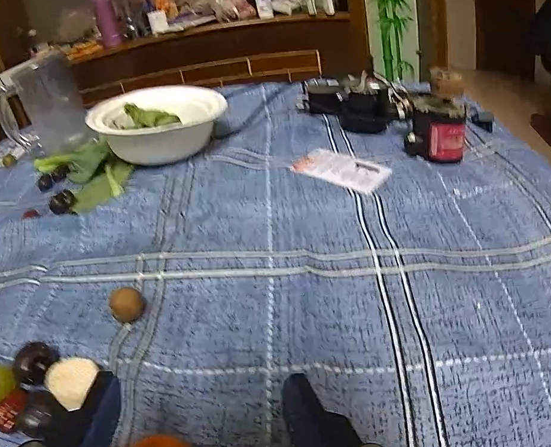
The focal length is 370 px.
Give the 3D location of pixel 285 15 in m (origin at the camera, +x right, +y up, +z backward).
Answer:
(0.056, 0.594, -0.928)

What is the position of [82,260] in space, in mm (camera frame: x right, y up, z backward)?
(-146, -25, -251)

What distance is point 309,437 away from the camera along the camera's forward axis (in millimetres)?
83

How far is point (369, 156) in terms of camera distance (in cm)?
35.1

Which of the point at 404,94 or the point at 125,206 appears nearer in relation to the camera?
the point at 125,206

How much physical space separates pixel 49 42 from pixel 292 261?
143.1cm

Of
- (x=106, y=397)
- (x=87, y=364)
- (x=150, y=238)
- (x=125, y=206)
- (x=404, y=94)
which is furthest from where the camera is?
(x=404, y=94)

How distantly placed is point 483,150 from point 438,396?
277 mm

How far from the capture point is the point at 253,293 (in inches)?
8.47

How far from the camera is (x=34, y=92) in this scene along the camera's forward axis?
377 mm

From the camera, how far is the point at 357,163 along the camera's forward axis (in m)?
0.338

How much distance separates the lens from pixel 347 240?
24.8 cm

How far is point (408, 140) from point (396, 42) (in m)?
0.929

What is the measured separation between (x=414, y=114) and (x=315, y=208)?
158 millimetres

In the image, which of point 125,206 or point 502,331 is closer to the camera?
point 502,331

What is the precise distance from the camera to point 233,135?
1.356 ft

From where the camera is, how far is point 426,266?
0.221 meters

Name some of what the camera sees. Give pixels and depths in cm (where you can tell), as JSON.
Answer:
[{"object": "bowl", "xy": [157, 123]}, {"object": "jug", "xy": [46, 102], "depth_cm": 38.8}, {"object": "lone fruit", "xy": [125, 302], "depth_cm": 19.6}]
